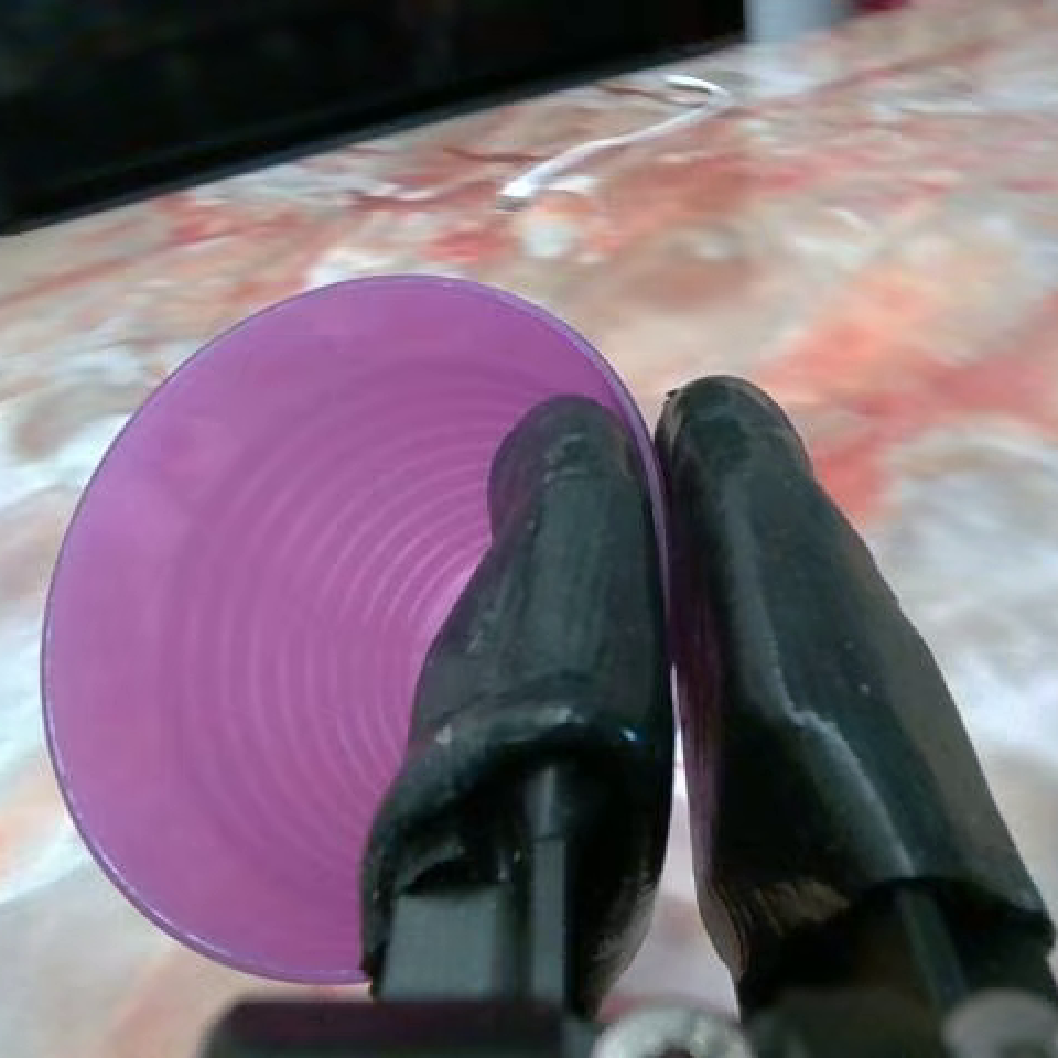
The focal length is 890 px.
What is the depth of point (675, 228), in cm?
47.7
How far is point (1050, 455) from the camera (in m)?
0.294
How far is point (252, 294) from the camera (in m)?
0.501
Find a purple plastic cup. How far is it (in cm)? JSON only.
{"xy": [278, 534], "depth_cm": 12.6}
